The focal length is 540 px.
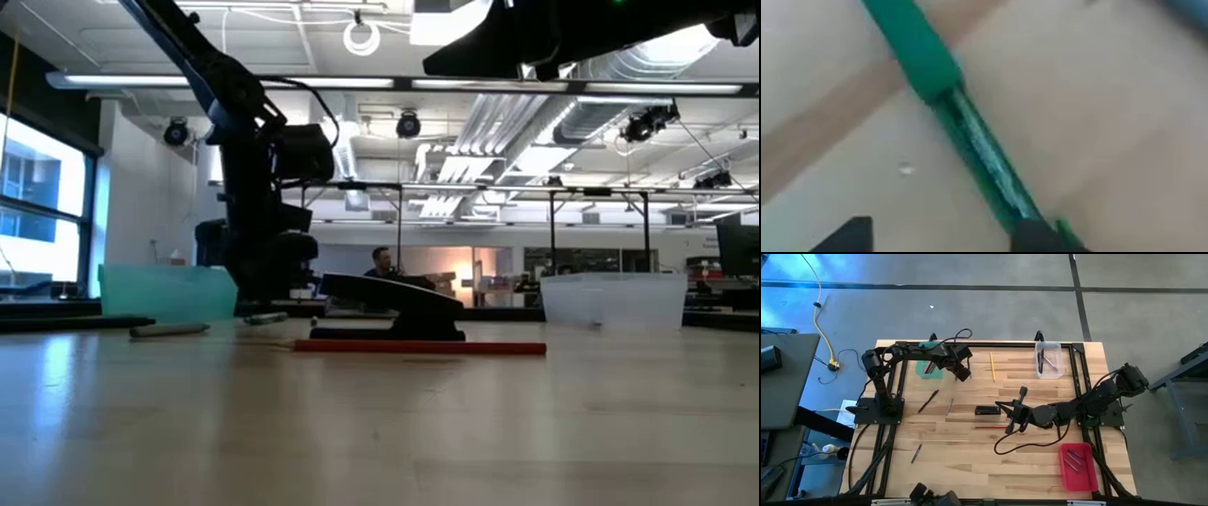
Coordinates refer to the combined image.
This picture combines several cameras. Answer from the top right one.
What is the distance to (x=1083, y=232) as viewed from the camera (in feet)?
0.426

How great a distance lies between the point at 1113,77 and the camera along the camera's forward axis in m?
0.130

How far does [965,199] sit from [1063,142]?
0.027m

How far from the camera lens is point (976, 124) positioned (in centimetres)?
13.0

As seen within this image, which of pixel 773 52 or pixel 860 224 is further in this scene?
pixel 773 52

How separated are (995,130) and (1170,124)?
3.9 cm

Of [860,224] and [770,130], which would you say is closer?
[860,224]

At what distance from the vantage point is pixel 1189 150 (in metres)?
0.129

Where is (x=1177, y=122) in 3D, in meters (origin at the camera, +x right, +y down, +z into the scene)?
(0.042, -0.001, 0.129)

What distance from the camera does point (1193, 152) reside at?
128 millimetres

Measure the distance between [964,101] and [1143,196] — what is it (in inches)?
1.83

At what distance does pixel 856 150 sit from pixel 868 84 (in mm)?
17

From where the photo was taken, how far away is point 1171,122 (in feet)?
0.422

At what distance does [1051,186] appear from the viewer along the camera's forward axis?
0.130 metres

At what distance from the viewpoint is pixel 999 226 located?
0.131m

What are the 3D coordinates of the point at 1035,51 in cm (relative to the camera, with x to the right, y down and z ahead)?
(1.1, -1.7, 13.1)
